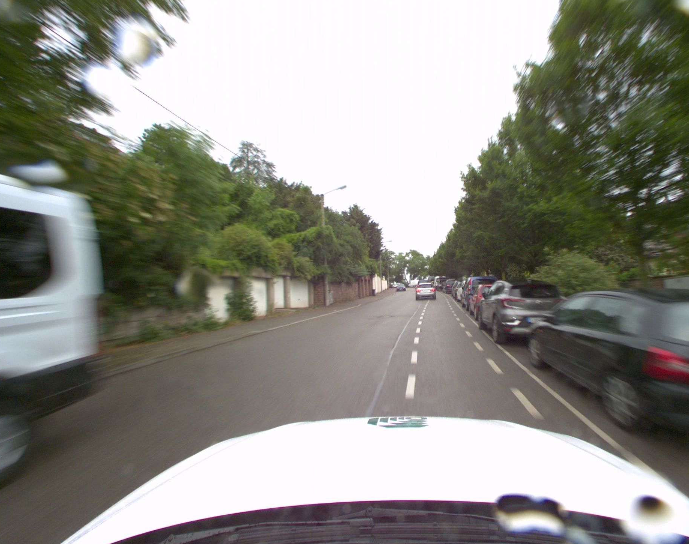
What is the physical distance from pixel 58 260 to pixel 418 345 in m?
6.70

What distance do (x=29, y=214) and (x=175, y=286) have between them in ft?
30.0

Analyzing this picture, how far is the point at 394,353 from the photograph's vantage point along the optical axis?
7.62 meters

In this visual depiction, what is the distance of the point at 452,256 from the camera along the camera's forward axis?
43.0 m

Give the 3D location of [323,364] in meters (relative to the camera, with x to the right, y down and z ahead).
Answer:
(-0.35, 1.73, 6.96)

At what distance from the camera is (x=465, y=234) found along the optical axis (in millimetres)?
22347

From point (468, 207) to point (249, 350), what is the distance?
11322mm

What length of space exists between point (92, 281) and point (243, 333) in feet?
25.0

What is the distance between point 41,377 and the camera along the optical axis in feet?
11.5

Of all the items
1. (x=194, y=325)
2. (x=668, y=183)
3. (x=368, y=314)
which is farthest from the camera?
(x=368, y=314)

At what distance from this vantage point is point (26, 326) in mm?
3384

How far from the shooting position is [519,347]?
7.82m

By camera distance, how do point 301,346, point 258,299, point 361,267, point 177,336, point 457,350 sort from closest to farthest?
point 457,350 → point 301,346 → point 177,336 → point 258,299 → point 361,267

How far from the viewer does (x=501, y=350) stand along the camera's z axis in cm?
758

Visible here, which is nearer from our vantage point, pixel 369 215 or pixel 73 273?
pixel 73 273

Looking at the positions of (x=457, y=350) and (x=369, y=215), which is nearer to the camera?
(x=457, y=350)

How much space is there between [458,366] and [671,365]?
3646 millimetres

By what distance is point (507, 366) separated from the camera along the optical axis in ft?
20.2

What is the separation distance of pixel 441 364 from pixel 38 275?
546 cm

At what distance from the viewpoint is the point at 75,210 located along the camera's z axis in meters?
3.96

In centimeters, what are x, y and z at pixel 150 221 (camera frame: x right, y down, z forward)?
(-455, -119, 945)

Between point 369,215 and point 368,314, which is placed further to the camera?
point 369,215

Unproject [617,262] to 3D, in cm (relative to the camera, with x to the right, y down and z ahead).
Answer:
(1533, -56, 1854)
